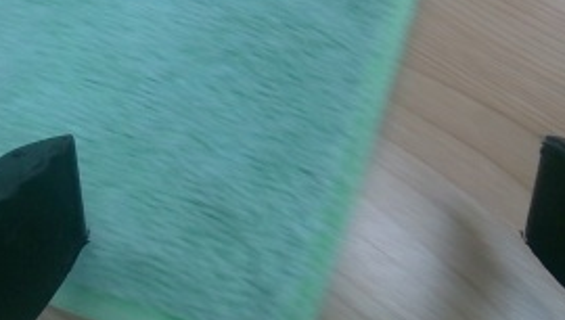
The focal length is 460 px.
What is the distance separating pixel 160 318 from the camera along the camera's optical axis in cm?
10.9

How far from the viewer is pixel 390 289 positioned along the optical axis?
0.11 meters

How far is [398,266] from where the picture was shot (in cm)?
11.4

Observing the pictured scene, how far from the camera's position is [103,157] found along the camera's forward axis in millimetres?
122

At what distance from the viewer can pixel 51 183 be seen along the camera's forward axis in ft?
0.24

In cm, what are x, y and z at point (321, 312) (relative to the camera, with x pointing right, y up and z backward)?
(0.9, -3.6, -11.0)

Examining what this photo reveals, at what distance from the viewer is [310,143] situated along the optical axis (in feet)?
0.41

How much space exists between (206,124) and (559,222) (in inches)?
3.33

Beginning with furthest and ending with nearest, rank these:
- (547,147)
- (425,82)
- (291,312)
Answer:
(425,82)
(291,312)
(547,147)

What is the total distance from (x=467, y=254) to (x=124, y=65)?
107 mm

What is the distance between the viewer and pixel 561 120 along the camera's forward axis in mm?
127

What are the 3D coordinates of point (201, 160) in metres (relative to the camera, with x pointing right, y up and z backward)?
(-0.022, 0.000, -0.122)

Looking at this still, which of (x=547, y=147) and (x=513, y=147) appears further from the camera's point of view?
(x=513, y=147)

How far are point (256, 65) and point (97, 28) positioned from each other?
0.170ft

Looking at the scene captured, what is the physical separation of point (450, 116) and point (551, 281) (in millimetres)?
47

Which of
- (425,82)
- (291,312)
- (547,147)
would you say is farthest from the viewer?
(425,82)

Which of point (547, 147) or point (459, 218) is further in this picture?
point (459, 218)

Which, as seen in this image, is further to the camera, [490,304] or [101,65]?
[101,65]

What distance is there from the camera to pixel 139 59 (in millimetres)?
132

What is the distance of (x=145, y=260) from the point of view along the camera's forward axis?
0.11m

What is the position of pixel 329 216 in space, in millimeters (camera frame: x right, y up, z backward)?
(12, -14, -118)

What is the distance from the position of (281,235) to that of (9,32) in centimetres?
10.6
